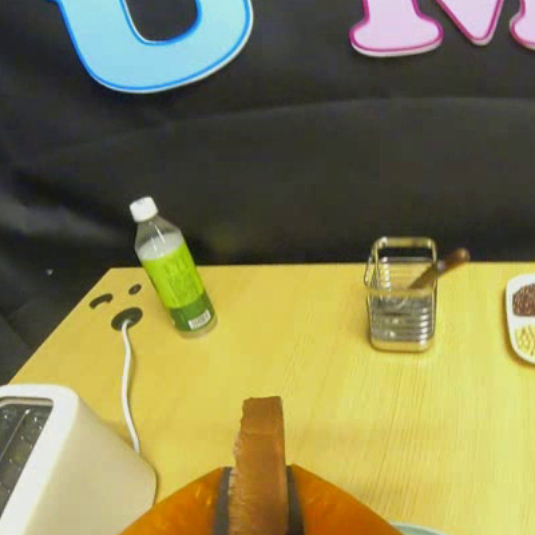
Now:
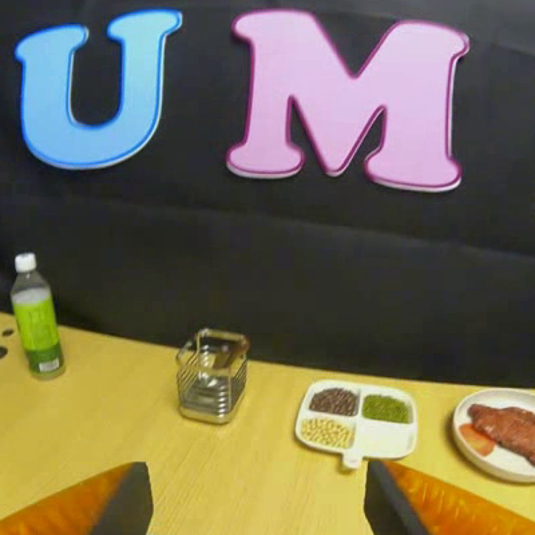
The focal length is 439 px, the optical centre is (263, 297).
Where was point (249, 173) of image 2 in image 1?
[382, 52]
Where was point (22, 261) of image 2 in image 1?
[138, 209]
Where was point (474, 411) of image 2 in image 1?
out of view
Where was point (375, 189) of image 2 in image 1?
[527, 55]
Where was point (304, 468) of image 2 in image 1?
[531, 392]
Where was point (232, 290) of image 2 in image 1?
[390, 193]
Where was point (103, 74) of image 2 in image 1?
out of view
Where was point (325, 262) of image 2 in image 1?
[491, 147]
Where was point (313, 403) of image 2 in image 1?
[517, 306]
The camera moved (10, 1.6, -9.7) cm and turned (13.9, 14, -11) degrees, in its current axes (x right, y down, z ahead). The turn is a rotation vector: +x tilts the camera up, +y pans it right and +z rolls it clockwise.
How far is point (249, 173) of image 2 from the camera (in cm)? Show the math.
Same point in image 1: (382, 52)
Lens distortion: too large to triangulate
Depth by eye ≈ 66.7 cm
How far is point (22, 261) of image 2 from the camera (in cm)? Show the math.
Same point in image 1: (138, 209)
Lens distortion: too large to triangulate
Depth by eye ≈ 57.6 cm
